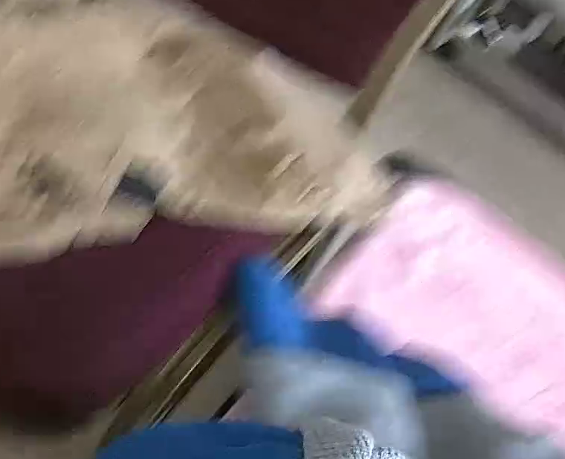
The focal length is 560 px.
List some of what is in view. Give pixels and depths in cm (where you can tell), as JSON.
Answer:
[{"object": "crumpled beige garment", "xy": [59, 152]}, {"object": "pink patterned cloth", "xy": [520, 323], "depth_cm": 59.2}]

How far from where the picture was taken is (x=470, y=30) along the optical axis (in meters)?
2.201

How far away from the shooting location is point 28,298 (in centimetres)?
30.6

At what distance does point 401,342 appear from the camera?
1.627ft

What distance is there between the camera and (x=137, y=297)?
34.6cm

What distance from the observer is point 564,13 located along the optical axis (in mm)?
2063

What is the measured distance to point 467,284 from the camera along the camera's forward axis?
609 millimetres

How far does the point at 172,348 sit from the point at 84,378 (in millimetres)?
64

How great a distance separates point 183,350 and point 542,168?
2.301 m

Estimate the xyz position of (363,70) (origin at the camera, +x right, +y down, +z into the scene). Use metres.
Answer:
(0.075, -0.157, 0.527)

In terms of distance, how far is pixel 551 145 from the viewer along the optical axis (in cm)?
220.7

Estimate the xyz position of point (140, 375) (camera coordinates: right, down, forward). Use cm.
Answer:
(-8.7, 8.5, 31.9)

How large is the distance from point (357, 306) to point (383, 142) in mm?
1363

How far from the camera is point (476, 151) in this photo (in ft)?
6.825
